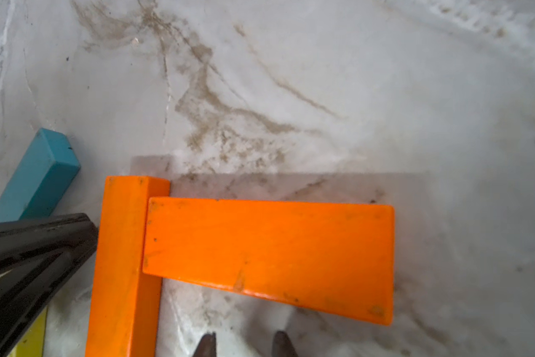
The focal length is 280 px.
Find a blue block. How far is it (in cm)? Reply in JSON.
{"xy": [46, 170], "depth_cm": 15.5}
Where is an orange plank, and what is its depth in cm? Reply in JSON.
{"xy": [305, 255], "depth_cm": 8.3}
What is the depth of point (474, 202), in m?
0.077
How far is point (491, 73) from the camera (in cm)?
7.9
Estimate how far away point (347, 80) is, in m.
0.097
